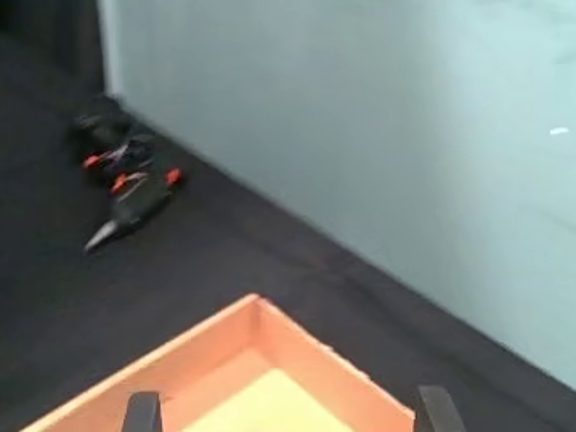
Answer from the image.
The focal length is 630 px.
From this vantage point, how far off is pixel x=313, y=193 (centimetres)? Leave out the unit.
89.9

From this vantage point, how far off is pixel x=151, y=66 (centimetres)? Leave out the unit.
105.5

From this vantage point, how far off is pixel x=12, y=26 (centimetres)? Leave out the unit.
91.4

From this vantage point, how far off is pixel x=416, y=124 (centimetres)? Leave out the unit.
73.8

